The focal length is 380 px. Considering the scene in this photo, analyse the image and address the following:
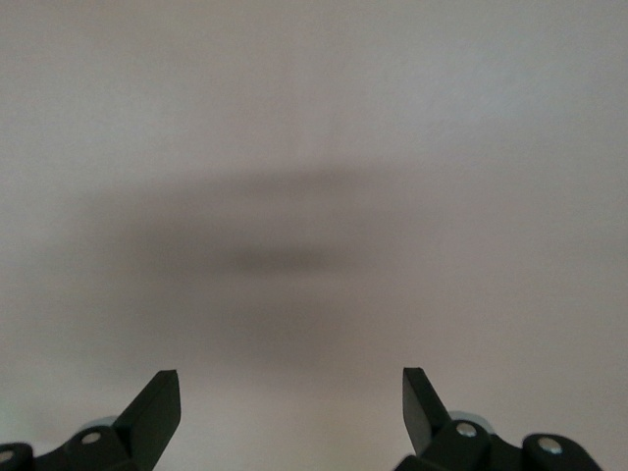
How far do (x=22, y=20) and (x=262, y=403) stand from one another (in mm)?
606

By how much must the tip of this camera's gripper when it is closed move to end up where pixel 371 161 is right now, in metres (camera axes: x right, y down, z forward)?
(0.076, -0.149, 0.285)

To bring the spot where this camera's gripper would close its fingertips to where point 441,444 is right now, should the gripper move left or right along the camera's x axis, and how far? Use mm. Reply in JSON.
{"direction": "right", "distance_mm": 44}

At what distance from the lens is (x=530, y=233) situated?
440mm

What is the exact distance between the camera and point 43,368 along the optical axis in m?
0.640

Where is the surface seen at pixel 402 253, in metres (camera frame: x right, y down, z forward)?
(0.107, 0.021, 0.473)

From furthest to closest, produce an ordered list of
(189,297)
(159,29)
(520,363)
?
(189,297) → (520,363) → (159,29)

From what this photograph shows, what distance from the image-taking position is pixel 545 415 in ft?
1.628

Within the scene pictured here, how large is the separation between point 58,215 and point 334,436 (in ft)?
1.702

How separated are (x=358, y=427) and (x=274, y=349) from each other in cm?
17.0

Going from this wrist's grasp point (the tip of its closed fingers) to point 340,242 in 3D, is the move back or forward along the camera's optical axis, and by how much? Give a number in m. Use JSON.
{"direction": "forward", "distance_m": 0.320}

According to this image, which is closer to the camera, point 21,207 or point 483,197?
point 483,197

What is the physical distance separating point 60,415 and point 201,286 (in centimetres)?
40.0

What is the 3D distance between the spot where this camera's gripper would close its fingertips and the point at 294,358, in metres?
0.395

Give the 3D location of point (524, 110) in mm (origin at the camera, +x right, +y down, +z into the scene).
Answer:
(224, -137, 406)

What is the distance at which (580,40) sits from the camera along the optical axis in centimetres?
37.9

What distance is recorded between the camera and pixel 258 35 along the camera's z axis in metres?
0.431

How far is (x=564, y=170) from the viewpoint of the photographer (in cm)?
41.5

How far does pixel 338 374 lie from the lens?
0.537 m

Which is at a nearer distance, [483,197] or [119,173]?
[483,197]

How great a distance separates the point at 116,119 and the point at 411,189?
1.272 ft

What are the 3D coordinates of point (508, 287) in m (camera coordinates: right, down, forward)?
(0.235, 0.062, 0.462)

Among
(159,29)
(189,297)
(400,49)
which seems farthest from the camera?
(189,297)

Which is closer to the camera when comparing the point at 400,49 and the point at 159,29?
the point at 400,49

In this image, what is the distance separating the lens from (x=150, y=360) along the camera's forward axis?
0.587m

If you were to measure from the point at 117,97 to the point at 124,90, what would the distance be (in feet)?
0.045

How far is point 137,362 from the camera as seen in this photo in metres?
0.592
